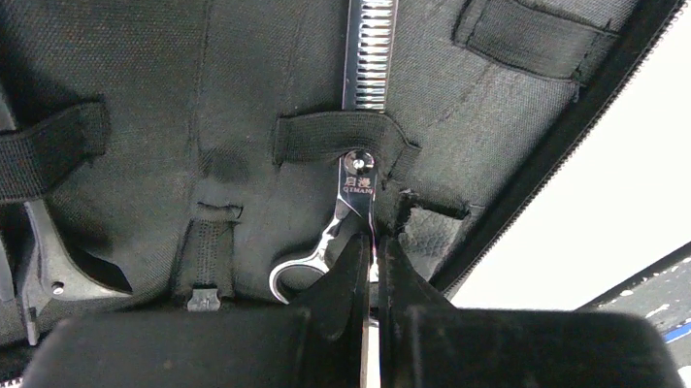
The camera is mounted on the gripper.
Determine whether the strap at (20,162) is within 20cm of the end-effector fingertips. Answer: Yes.
